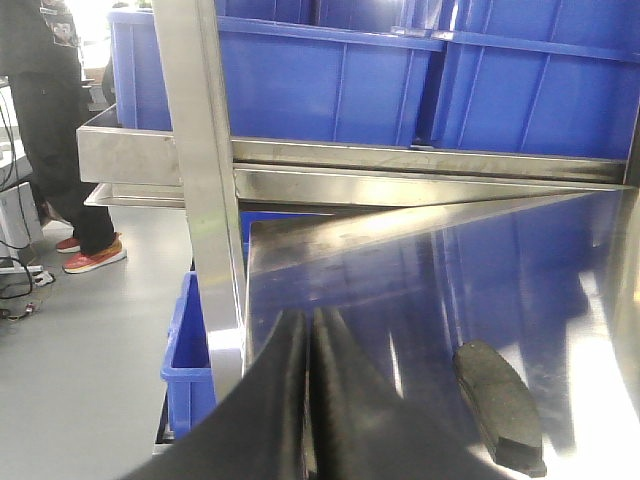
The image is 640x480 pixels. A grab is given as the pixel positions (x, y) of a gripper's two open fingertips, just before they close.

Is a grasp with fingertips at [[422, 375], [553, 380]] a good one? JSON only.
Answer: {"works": true}

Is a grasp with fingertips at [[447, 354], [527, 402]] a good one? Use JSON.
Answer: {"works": false, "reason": "finger_hits_object"}

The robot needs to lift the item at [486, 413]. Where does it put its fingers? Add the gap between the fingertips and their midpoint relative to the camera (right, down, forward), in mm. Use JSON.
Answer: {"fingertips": [[453, 399], [540, 392]], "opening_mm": 57, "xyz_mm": [124, 116, 323]}

